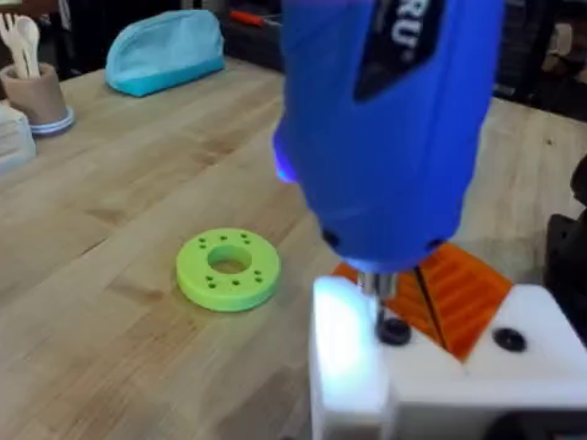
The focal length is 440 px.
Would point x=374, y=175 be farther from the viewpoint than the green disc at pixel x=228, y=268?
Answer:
No
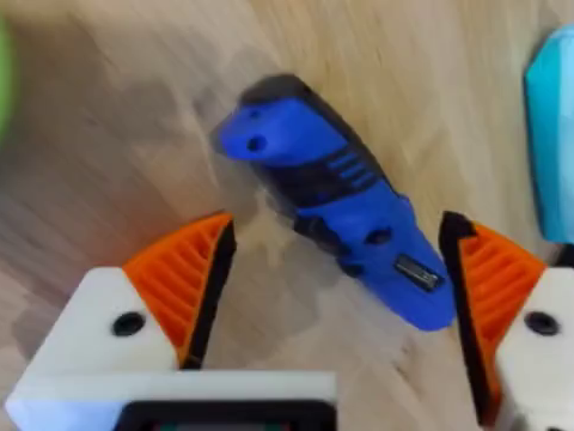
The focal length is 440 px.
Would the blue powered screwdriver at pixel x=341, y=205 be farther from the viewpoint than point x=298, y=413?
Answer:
Yes
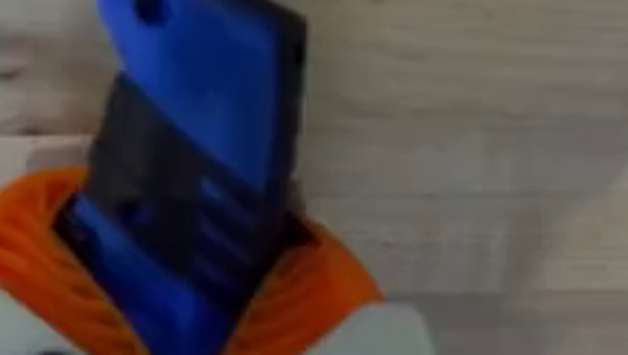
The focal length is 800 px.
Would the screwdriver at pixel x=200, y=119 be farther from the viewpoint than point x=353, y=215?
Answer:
No
